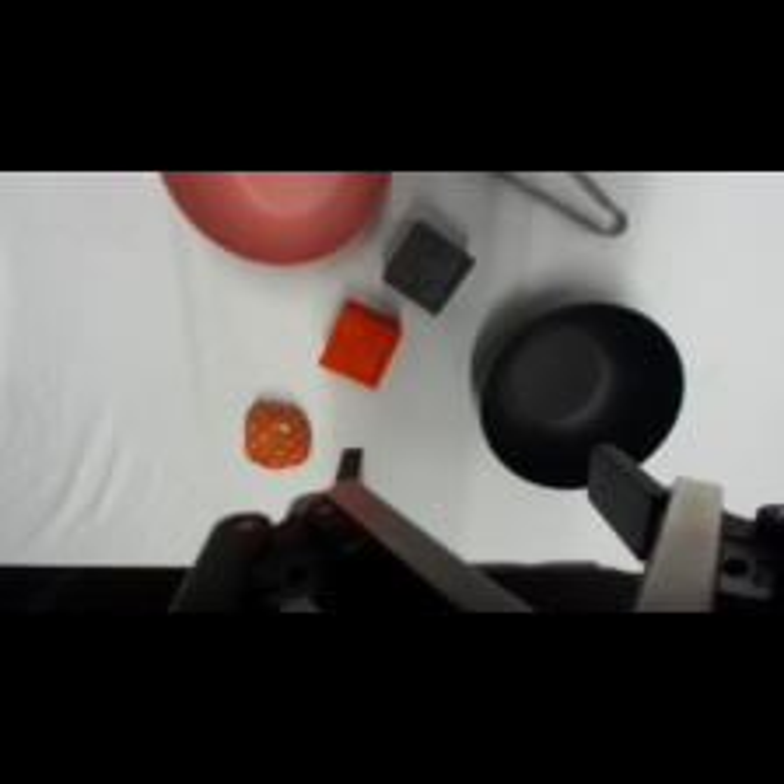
**Question:** Please determine how far apart the black bowl at pixel (579,390) and the red ball at pixel (274,435) are. [meters] Answer in JSON.
**Answer:** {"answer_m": 0.304}

**Question:** How wide must the gripper open to fit around the red ball? [meters] Answer in JSON.
**Answer:** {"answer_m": 0.060}

**Question:** How far does the camera sit from the black bowl? [meters] Answer in JSON.
**Answer:** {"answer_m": 0.426}

